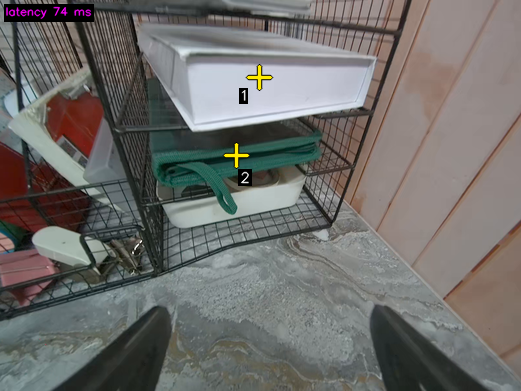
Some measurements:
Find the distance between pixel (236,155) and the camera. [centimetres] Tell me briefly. 21.4 centimetres.
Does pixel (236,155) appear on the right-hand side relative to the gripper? No
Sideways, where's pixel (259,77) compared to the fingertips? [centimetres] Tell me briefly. Estimate: 1.1 centimetres left.
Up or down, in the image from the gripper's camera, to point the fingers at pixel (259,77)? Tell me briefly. Should be up.
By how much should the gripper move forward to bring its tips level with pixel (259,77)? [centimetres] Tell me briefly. Pixel (259,77): 10.7 centimetres.
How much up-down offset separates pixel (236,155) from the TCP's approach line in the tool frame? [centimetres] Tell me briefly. Just 2.3 centimetres up.
